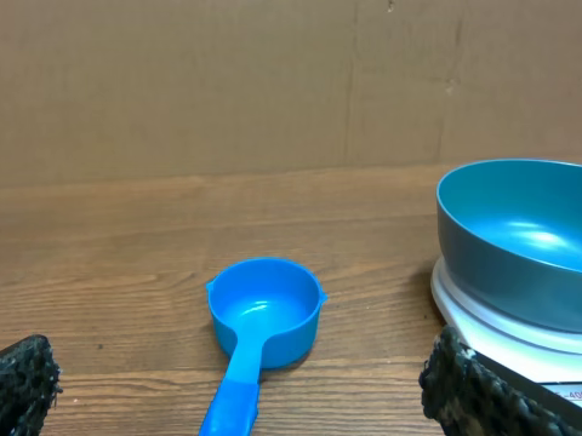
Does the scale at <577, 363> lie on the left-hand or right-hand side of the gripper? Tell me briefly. Looks like right.
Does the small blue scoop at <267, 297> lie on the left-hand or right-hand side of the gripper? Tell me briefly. Looks like right.
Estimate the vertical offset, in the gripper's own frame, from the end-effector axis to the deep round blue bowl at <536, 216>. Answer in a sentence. The gripper should go 0.079 m down.
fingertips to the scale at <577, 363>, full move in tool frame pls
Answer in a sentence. It's 0.217 m right, 0.126 m down and 0.118 m forward.
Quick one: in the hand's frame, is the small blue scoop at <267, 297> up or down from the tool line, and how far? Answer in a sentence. Go 0.140 m down.
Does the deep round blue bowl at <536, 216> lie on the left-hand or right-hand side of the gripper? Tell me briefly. Looks like right.
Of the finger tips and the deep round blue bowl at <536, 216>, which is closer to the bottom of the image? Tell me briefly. The finger tips are nearer the bottom of the image than the deep round blue bowl at <536, 216>.
